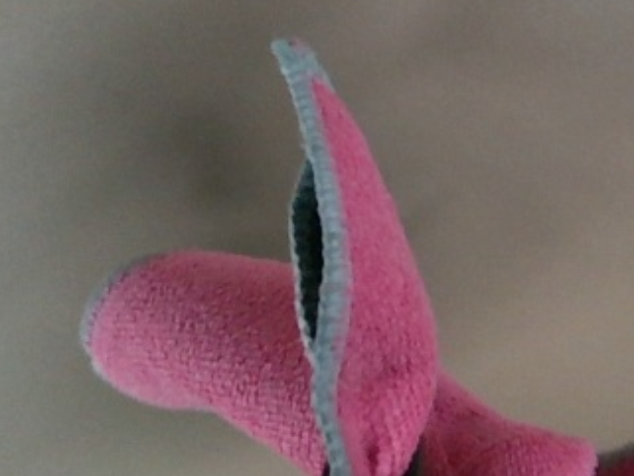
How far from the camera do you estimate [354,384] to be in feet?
0.43

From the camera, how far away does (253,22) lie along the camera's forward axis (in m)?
0.33

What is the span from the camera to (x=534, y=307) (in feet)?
1.32

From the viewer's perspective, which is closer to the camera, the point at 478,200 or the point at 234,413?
the point at 234,413

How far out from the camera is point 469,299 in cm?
40.3

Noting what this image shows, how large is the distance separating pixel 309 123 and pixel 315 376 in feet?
0.15

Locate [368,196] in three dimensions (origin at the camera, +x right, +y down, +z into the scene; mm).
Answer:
(10, -8, 143)

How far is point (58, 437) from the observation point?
0.49 meters

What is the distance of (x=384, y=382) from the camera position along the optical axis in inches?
5.35

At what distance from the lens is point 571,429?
453mm

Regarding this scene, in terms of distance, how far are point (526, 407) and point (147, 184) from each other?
0.25 m

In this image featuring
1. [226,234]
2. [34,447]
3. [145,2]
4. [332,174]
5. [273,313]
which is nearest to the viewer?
[332,174]

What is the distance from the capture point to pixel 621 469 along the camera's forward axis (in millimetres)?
179

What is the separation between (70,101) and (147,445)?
0.23 metres

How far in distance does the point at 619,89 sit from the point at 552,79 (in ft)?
0.10

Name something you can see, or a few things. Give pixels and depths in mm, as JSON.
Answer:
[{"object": "cloth", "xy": [358, 340], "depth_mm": 134}]

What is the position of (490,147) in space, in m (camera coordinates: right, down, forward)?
(0.082, -0.043, 0.350)

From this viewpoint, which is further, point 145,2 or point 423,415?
point 145,2
